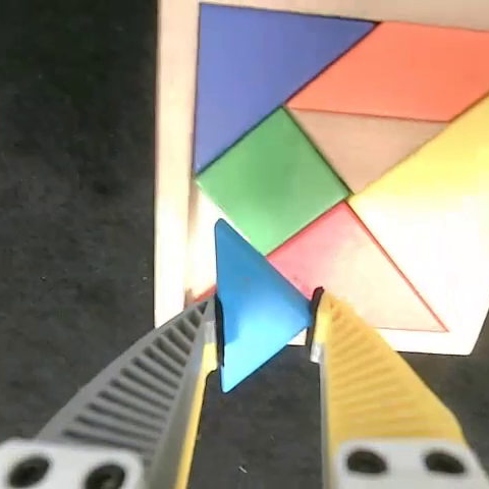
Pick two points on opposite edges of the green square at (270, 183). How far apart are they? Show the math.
True span ≈ 3.5 cm
Edges: (238, 142), (303, 226)
Span in the image = √((303 - 238)² + (226 - 142)²) = 106 px
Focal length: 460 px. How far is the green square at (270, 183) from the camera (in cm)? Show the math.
Depth = focal length · true span / span in the image = 460 · 3.5 / 106 = 15.2 cm
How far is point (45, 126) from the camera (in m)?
0.15
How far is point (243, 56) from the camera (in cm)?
13.0
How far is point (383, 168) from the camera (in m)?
0.15
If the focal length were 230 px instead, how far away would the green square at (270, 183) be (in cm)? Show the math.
Depth = focal length · true span / span in the image = 230 · 3.5 / 106 = 7.6 cm
